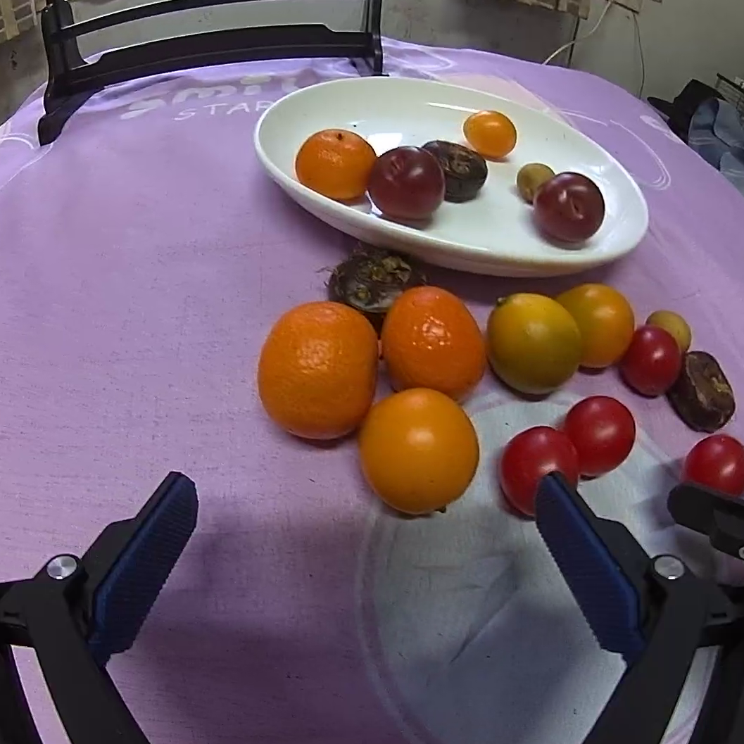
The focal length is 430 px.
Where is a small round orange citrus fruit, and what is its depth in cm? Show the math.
Position in the image: (318, 364)
Endpoints: (309, 438), (326, 302)
Apparent size = √((326 - 309)² + (438 - 302)²) = 137 px
Actual size ≈ 4.3 cm
Distance = focal length · actual size / apparent size = 430 · 4.3 / 137 = 13.5 cm
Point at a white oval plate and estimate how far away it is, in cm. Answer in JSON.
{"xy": [490, 234], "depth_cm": 22.3}
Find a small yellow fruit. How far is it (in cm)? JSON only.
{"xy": [666, 319], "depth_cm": 18.0}
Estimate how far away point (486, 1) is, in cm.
76.5
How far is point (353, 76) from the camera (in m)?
0.382
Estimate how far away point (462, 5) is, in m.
0.779
